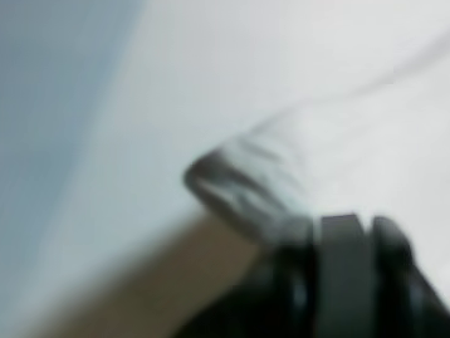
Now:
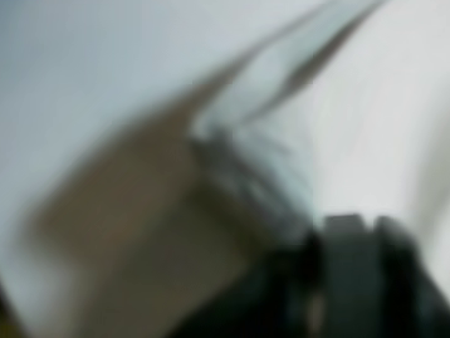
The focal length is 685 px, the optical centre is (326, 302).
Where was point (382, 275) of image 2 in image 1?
on the gripper
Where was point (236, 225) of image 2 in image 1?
out of view
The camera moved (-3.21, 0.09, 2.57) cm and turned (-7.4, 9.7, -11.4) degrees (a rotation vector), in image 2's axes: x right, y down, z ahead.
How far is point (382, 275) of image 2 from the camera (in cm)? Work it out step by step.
Match in image 1: it moves with the camera, so can't triangulate
Estimated depth ≈ 10.0 cm
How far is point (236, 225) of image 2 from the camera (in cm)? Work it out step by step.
Match in image 1: out of view, so can't triangulate
Estimated depth ≈ 15.8 cm
